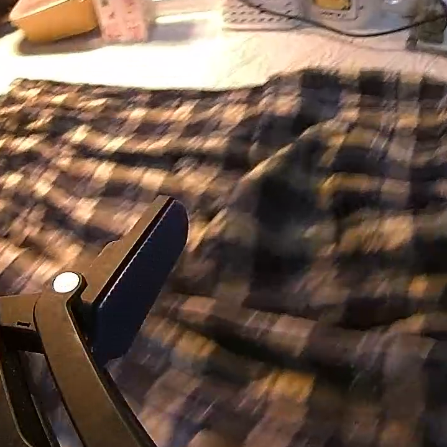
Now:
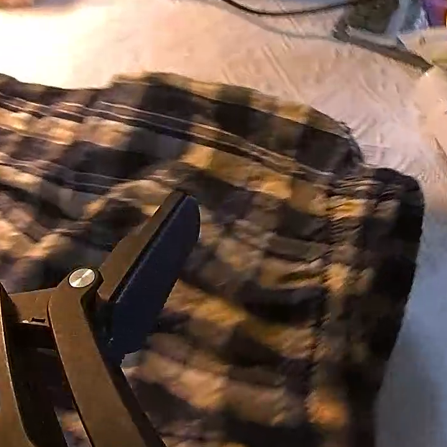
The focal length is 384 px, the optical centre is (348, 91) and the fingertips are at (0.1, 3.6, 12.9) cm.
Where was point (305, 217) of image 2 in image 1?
[434, 127]
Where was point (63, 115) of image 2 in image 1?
[233, 102]
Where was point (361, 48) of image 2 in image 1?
[428, 53]
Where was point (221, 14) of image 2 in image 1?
[322, 40]
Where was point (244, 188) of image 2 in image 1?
[390, 122]
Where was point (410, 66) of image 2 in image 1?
out of view
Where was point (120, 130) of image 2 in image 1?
[290, 103]
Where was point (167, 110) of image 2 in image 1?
[323, 88]
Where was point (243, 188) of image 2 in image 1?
[389, 122]
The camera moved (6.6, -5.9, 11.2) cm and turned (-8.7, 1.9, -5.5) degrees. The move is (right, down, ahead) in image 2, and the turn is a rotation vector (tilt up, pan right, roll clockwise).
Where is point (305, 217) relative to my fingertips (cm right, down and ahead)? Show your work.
Match in image 1: (434, 127)
Lens distortion: small
Without the rotation = (434, 127) rotated by (8.7, -1.9, 5.5) degrees = (419, 76)
Shift in y = 76 − 217 = -141 px
Pixels from centre = 76 − 91 = -15 px
Depth = (focal length × move down − pixels from centre × move ahead) ÷ shift = (384 × (-5.9) − (-15) × 11.2) ÷ (-141) = (-2265.6 − (-168)) ÷ (-141) = -2097.6 ÷ (-141) = 14.9 cm
Right of the camera ≈ -1.7 cm
Down from the camera ≈ 5.1 cm
Offset = (right, down, depth) − fingertips = (-1.7, 5.1, 14.9) − (0.1, 3.6, 12.9) = (-1.8, 1.5, 2.0) cm
If I closed now, would that point be between the fingertips? no
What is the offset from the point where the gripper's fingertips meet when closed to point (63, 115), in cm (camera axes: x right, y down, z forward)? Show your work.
Match in image 1: (233, 102)
Lens distortion: too large to triangulate
Estimated depth ≈ 18.2 cm
Right of the camera ≈ -17.0 cm
Down from the camera ≈ 1.4 cm
Offset = (right, down, depth) − fingertips = (-17.0, 1.4, 18.2) − (0.1, 3.6, 12.9) = (-17.1, -2.2, 5.3) cm
If I closed now, would that point be between the fingertips? no
